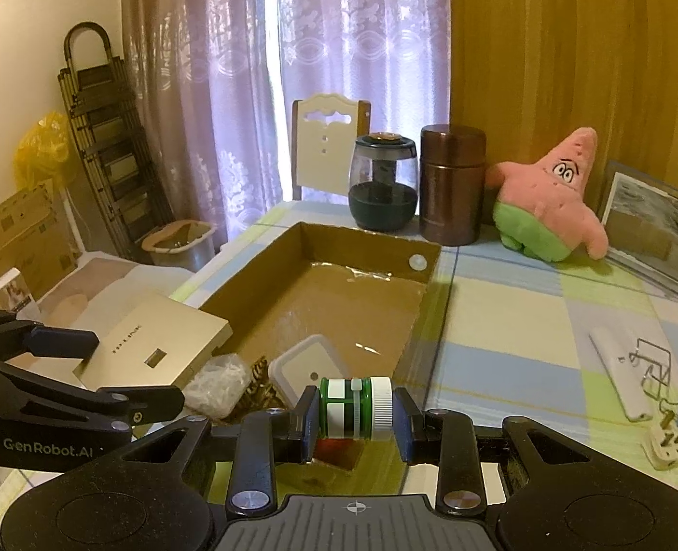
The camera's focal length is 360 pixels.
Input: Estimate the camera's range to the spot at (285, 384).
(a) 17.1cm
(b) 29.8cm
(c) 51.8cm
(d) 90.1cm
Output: (b)
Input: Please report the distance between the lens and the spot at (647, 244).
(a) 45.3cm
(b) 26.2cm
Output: (a)
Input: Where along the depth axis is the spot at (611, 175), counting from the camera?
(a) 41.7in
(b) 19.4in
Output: (b)
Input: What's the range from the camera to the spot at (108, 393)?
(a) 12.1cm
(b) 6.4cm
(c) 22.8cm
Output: (a)
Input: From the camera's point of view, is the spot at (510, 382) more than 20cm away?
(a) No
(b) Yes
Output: (b)
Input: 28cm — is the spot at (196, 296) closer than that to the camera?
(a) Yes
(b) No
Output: (b)
